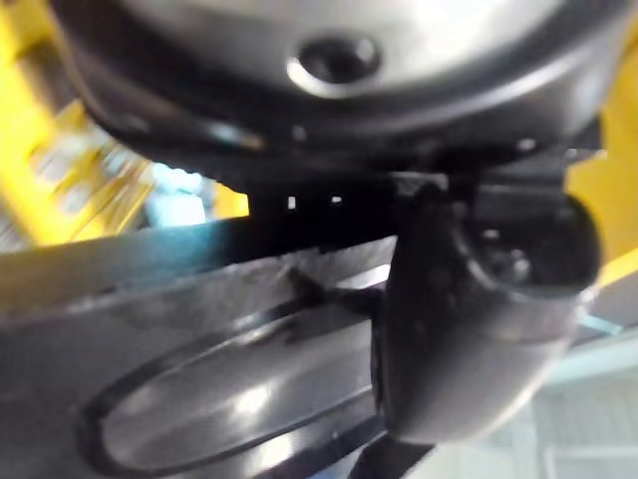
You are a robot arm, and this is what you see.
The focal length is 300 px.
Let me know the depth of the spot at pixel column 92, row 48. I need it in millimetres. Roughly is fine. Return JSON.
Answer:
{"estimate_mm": 40}
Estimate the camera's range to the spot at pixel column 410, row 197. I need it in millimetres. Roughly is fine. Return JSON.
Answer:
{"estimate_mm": 68}
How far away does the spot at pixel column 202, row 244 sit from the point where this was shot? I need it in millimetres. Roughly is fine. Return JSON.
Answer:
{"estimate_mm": 68}
